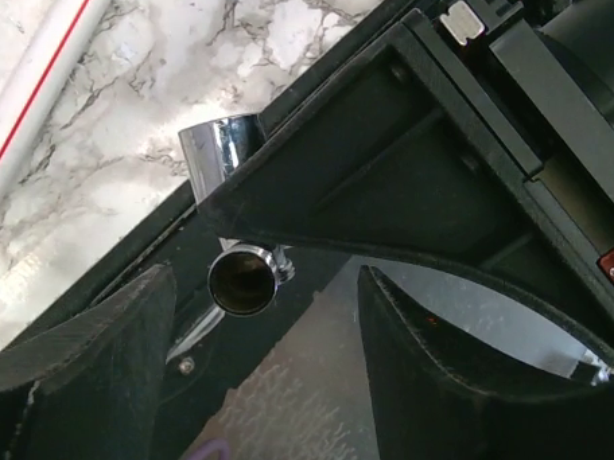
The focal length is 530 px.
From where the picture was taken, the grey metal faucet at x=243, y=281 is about 0.156 m away.
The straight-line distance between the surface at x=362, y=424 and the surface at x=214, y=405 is 0.156 m.
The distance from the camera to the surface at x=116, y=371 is 0.097 m.
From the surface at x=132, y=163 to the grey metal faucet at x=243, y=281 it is 0.211 m.
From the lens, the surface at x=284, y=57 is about 0.390 m away.
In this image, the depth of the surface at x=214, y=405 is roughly 0.392 m.
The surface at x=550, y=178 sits 0.132 m from the camera.
